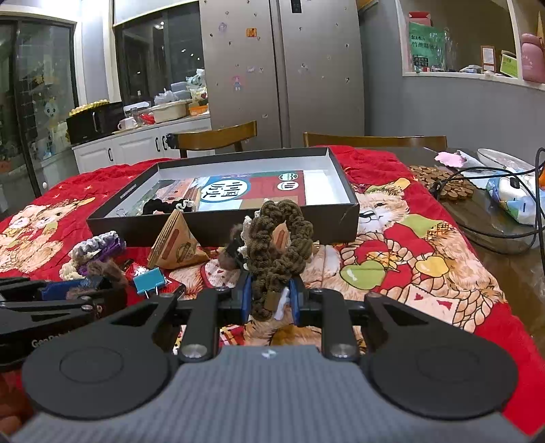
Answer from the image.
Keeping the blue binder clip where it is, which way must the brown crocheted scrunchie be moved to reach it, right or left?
Left
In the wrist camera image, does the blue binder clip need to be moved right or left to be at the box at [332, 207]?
Right
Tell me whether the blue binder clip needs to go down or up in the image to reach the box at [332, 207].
Up
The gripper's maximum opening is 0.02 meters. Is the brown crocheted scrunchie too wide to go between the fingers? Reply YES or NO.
YES
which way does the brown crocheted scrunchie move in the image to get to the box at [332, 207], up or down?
Up
